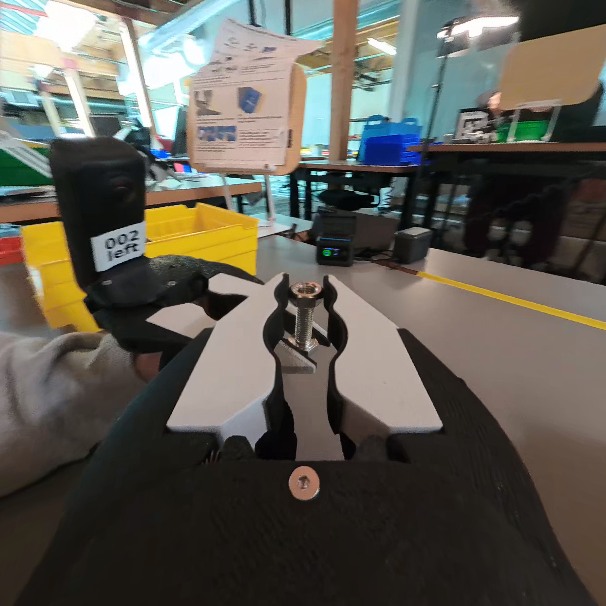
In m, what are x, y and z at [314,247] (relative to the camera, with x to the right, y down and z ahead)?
(0.028, -0.131, 0.625)

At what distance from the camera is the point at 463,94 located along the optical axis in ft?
9.539

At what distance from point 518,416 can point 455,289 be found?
0.251 meters

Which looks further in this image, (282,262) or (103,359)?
(282,262)

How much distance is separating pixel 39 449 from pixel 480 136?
2089 millimetres

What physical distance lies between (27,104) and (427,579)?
7.385 metres

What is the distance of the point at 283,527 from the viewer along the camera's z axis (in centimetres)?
4.5

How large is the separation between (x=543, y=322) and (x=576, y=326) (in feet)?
0.119

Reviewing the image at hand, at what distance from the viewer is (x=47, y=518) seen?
174mm

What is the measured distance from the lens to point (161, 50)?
4.974 m

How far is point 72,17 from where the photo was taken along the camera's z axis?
4.311 meters

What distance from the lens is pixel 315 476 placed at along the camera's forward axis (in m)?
0.052

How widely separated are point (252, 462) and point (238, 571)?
0.62 inches

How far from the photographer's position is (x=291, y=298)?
0.138 meters

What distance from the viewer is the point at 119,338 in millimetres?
151

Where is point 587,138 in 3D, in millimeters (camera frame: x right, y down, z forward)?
(1224, -710, 1110)

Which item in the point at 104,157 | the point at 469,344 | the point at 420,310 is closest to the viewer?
the point at 104,157

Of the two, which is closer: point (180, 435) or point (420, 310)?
point (180, 435)

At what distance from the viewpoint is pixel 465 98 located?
9.550ft

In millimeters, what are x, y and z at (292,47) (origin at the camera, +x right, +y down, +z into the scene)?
(-28, -683, 701)

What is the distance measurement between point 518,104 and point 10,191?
72.44 inches

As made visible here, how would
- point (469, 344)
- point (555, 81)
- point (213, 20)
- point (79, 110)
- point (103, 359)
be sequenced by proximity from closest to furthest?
1. point (103, 359)
2. point (469, 344)
3. point (555, 81)
4. point (213, 20)
5. point (79, 110)
